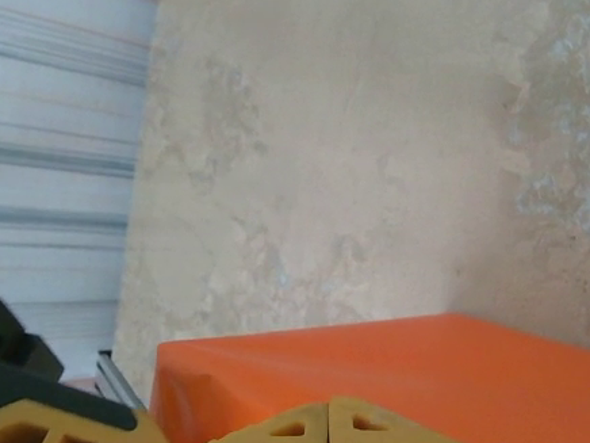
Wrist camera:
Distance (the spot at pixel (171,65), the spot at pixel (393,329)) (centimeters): 44.2
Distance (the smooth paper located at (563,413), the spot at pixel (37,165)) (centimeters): 62.5
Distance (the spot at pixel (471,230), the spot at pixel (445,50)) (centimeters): 9.6
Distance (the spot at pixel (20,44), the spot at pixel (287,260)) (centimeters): 42.5
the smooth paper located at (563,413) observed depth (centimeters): 15.0
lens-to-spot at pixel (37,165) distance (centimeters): 63.5
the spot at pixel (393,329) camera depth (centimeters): 22.7
